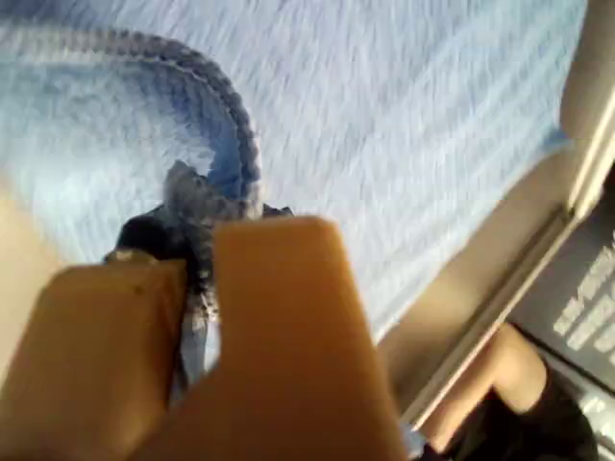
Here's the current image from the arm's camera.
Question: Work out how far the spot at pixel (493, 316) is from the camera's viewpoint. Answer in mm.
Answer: 655 mm.

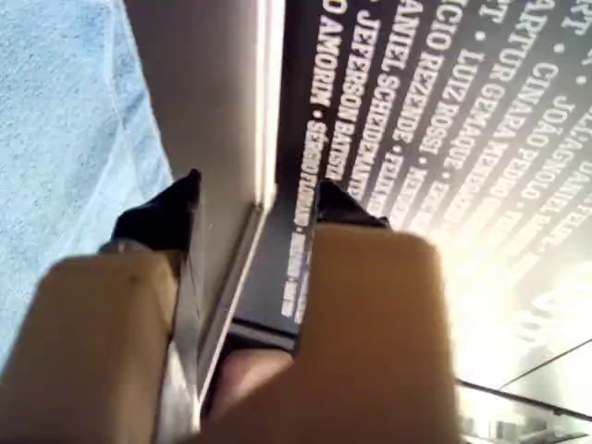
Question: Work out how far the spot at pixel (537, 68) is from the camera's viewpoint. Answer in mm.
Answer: 563 mm.

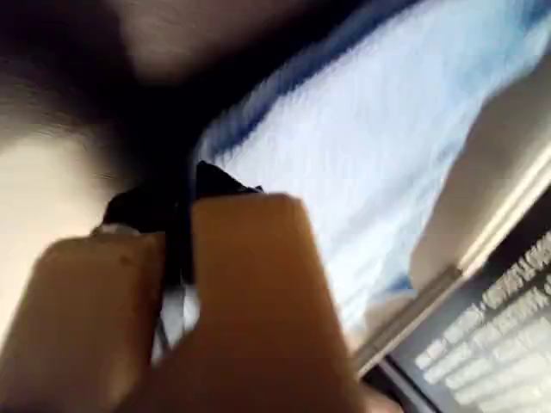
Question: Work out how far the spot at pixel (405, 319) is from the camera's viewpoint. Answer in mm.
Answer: 708 mm.

